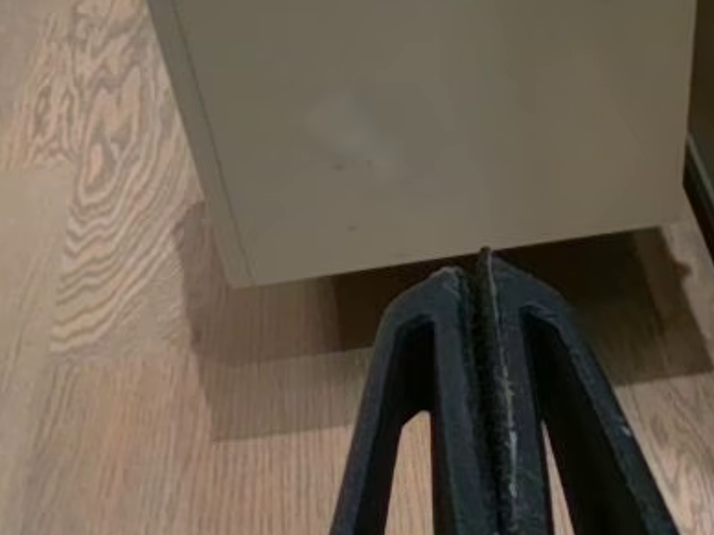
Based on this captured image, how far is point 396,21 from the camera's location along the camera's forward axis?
83.8cm

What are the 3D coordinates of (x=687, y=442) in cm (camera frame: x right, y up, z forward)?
(26.3, -13.9, 94.6)

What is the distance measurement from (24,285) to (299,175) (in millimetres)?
412

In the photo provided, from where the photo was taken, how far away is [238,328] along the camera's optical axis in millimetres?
1112

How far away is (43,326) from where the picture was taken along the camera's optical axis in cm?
114.8

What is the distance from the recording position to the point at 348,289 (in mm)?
1132

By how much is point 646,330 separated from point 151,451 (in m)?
0.444

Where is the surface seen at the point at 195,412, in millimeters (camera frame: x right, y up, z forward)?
(-144, -126, 1040)

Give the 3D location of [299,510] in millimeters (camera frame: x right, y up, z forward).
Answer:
(-50, -194, 947)

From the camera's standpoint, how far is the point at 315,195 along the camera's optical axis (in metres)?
0.931

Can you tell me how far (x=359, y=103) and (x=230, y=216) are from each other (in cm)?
14.1

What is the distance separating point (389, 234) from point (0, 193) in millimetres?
544

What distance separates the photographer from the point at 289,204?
93.7 centimetres

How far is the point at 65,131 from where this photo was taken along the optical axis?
1386 mm

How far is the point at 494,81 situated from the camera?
2.885 ft

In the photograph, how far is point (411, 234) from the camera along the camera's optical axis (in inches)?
38.12
